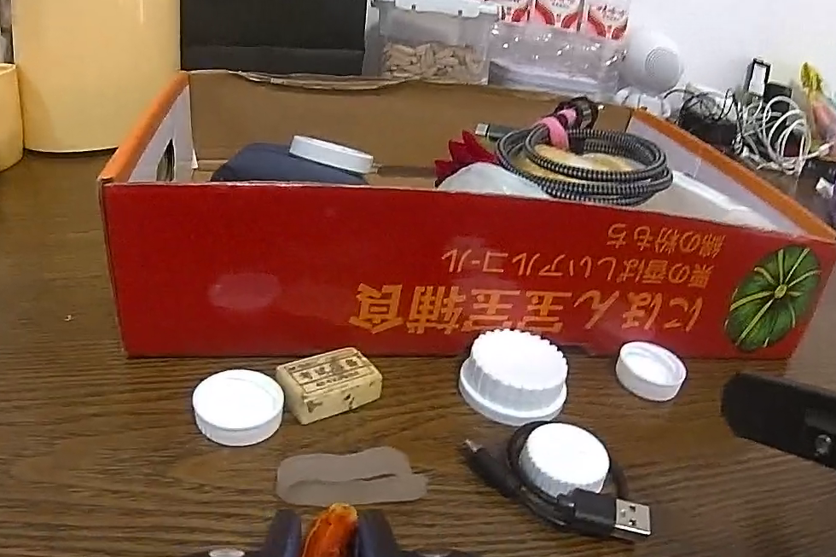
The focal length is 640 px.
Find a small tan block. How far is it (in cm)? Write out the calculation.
Location: (323, 385)
Opposite edges: (286, 397), (375, 368)
Span in pixels = √((375 − 286)² + (397 − 368)²) = 94 px
True span ≈ 3.3 cm
Distance = focal length × true span ÷ span in pixels = 640 × 3.3 ÷ 94 = 22.5 cm
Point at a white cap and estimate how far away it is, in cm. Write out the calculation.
Location: (513, 378)
Opposite edges: (460, 374), (564, 381)
Span in pixels = √((564 − 460)² + (381 − 374)²) = 104 px
True span ≈ 3.8 cm
Distance = focal length × true span ÷ span in pixels = 640 × 3.8 ÷ 104 = 23.4 cm
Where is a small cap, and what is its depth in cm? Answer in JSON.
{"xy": [655, 374], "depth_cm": 24.0}
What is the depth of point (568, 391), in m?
0.24
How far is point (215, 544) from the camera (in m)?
0.17
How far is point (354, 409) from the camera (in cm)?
22.3
